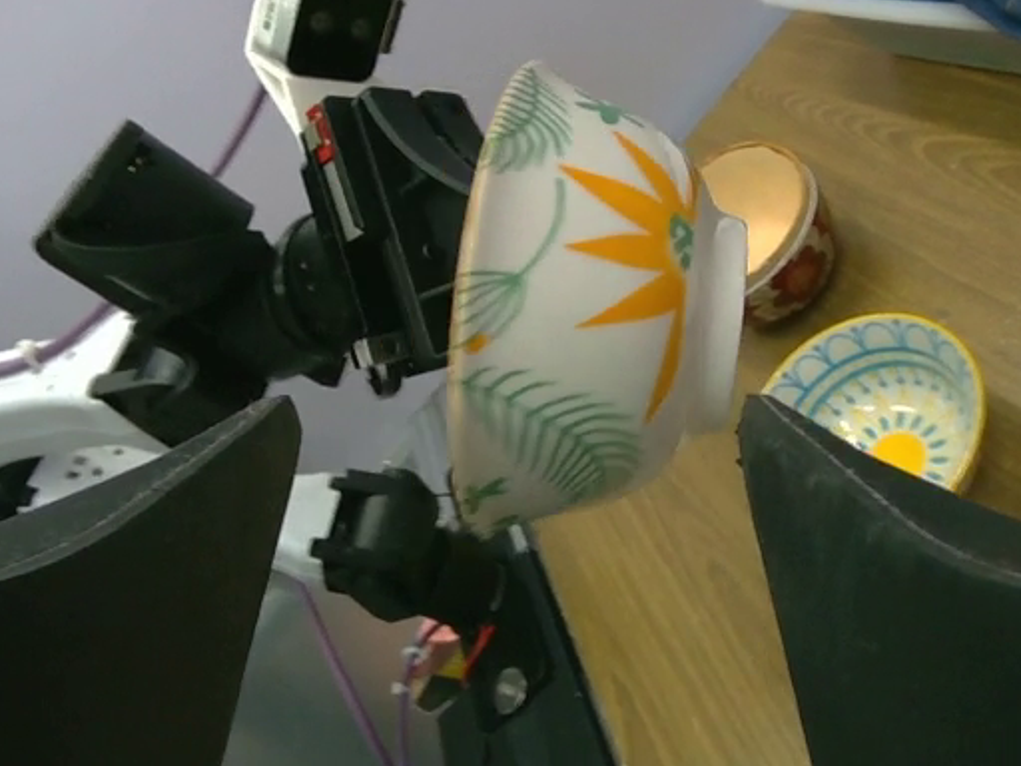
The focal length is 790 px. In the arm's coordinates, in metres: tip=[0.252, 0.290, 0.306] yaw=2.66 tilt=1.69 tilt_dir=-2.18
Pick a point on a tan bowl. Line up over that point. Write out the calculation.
Tan bowl: pixel (762, 186)
Where the gripper would land: (533, 426)
Offset right in the image: about -0.003 m
Offset up in the image: about 0.326 m
Image right, in the arm's axes = (cos(yaw), sin(yaw)) = (cos(2.66), sin(2.66)) = (-0.886, 0.463)
Image up, in the arm's axes = (-sin(yaw), cos(yaw)) = (-0.463, -0.886)
Move = offset right * image right + offset up * image up = -0.003 * (-0.886, 0.463) + 0.326 * (-0.463, -0.886) = (-0.148, -0.290) m
New position = tip + move = (0.252, 0.290) + (-0.148, -0.290) = (0.104, 0.000) m
Length of the move = sqrt((-0.148)^2 + (-0.290)^2) = 0.326 m
Lined up before the move (within 0.02 m)? 0.326 >= 0.02, so no
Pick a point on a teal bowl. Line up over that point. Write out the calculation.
Teal bowl: pixel (890, 382)
Where the gripper would land: (533, 426)
Offset right in the image: about 0.003 m
Offset up in the image: about 0.183 m
Image right, in the arm's axes = (cos(yaw), sin(yaw)) = (cos(2.66), sin(2.66)) = (-0.886, 0.463)
Image up, in the arm's axes = (-sin(yaw), cos(yaw)) = (-0.463, -0.886)
Move = offset right * image right + offset up * image up = 0.003 * (-0.886, 0.463) + 0.183 * (-0.463, -0.886) = (-0.087, -0.161) m
New position = tip + move = (0.252, 0.290) + (-0.087, -0.161) = (0.165, 0.129) m
Length of the move = sqrt((-0.087)^2 + (-0.161)^2) = 0.183 m
Lined up before the move (within 0.02 m)? 0.183 >= 0.02, so no
